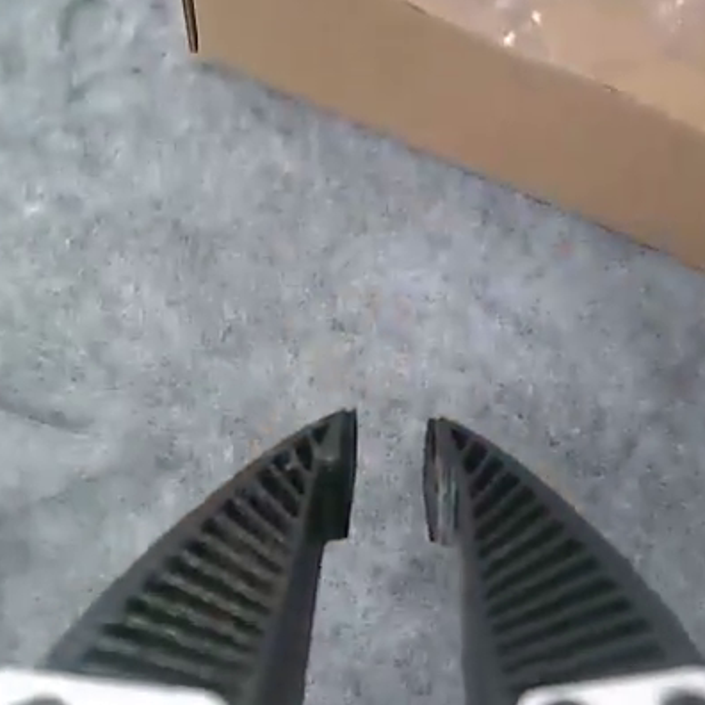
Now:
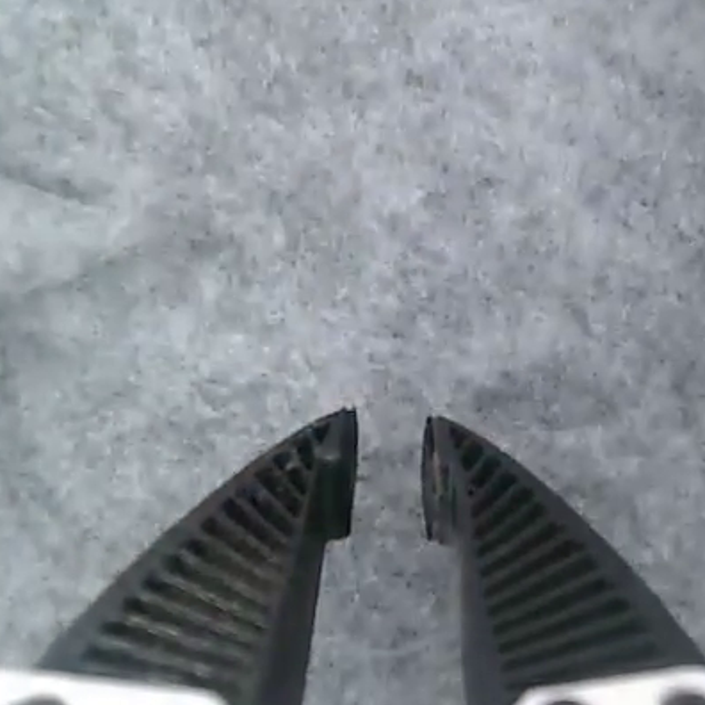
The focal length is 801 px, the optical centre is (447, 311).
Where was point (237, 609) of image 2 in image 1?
on the gripper
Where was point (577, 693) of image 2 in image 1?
on the gripper
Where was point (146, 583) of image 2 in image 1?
on the gripper
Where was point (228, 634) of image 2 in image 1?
on the gripper
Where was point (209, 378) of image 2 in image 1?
hidden
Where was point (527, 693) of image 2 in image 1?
on the gripper
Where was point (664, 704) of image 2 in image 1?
on the gripper
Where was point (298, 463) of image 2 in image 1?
on the gripper
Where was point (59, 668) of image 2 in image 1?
on the gripper
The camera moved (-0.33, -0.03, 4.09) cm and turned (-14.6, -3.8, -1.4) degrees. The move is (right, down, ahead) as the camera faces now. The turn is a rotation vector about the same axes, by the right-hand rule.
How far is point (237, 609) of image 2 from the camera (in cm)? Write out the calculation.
In image 1: it moves with the camera, so can't triangulate
Depth by eye: about 9.2 cm
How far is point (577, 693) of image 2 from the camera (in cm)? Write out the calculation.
In image 1: it moves with the camera, so can't triangulate
Depth by eye: about 7.8 cm
